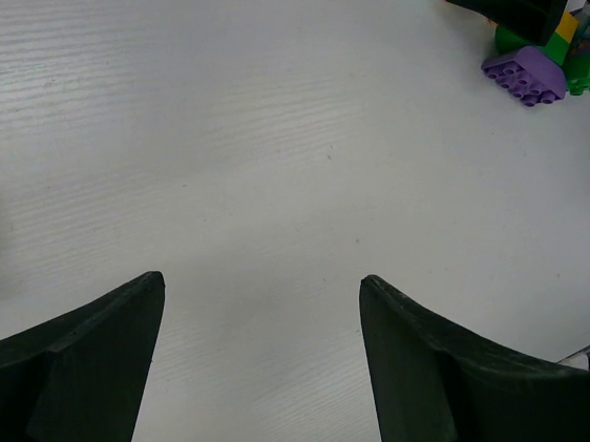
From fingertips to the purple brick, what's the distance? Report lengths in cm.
29.5
